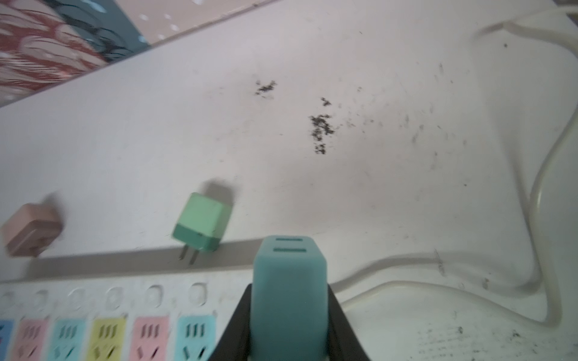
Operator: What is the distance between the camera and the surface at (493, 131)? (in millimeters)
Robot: Approximately 196 millimeters
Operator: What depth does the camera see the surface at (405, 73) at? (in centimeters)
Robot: Approximately 23 centimeters
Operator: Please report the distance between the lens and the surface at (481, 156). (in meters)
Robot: Approximately 0.19 meters
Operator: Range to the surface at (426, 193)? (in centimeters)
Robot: Approximately 19 centimeters
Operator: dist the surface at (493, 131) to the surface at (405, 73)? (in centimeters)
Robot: Approximately 10 centimeters
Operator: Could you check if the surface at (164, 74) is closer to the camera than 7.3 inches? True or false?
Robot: False
